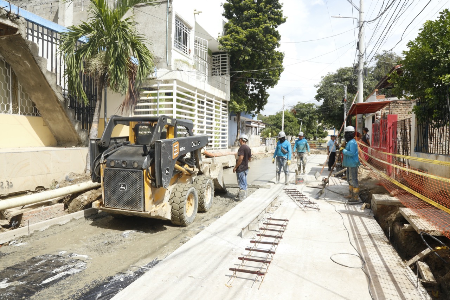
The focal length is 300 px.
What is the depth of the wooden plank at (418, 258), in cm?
415.6
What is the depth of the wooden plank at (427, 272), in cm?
376.2
